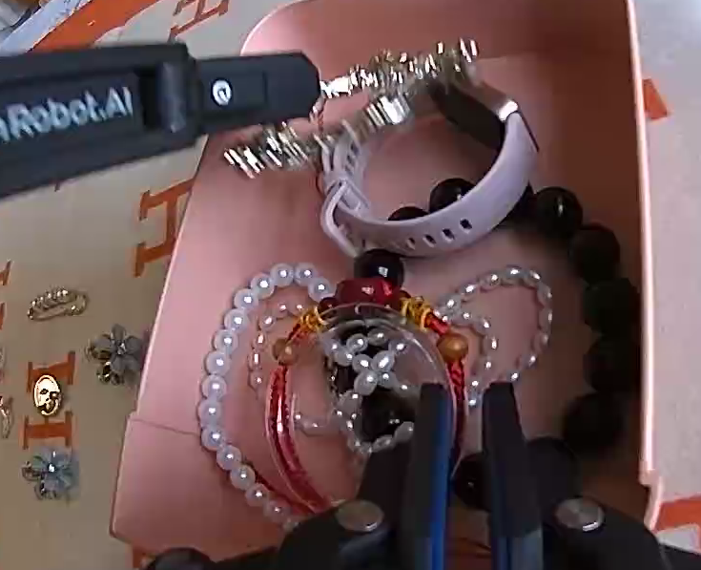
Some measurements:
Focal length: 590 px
Q: Which lies at a shorter distance from the camera: the spot at [95, 540] or the spot at [463, 105]? Answer in JSON.
A: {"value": "spot at [463, 105]"}
Q: Find the distance between the spot at [135, 38] and the camera. Give it in mm. Answer in JSON.
A: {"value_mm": 337}
Q: Does the spot at [675, 459] fall at a range of less than 200 millimeters from the camera? Answer in JSON.
A: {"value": true}
Q: closest to cam between the spot at [1, 400] and the spot at [230, 333]? Answer in JSON.
A: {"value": "spot at [230, 333]"}
Q: Say the depth of the spot at [696, 358]. Give it in mm. Answer in JSON.
A: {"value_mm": 128}
Q: How far off is the spot at [135, 38] from the spot at [1, 400] (mm)? Answer in JSON.
A: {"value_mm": 232}
Q: Tell me the distance between the spot at [463, 105] and the spot at [675, 459]. Give it in mm. Answer in JSON.
A: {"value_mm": 115}
Q: Based on this photo, what's the distance between the spot at [230, 333] and the spot at [95, 540] (mm)? Answer in JSON.
A: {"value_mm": 118}
